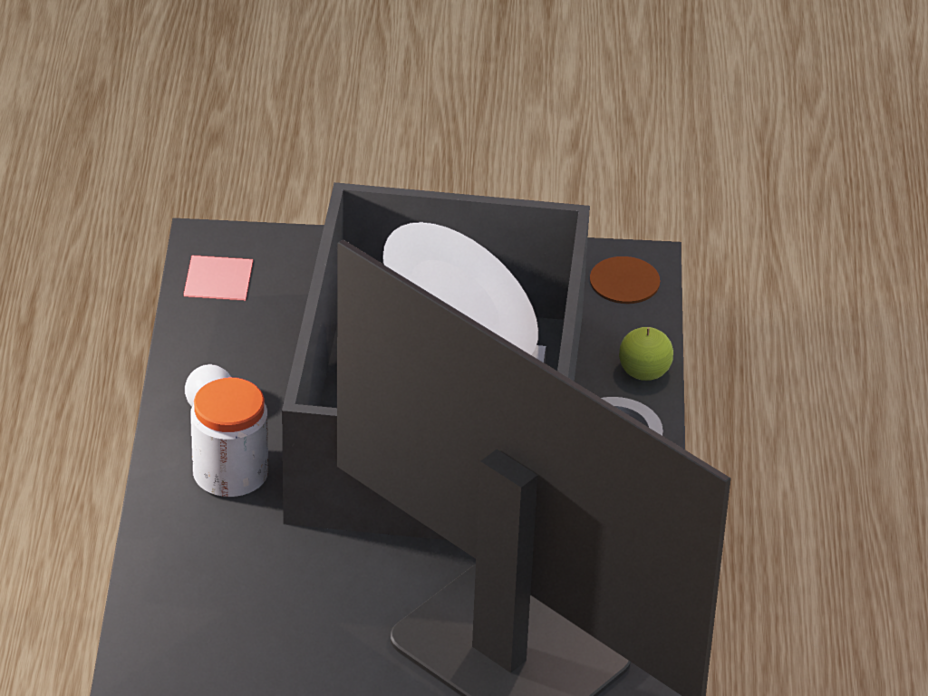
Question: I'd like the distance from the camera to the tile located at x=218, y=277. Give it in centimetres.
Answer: roughly 383 cm

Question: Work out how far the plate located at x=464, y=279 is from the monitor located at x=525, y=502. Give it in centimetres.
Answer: roughly 49 cm

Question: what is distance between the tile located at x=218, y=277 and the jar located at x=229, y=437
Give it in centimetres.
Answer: roughly 40 cm

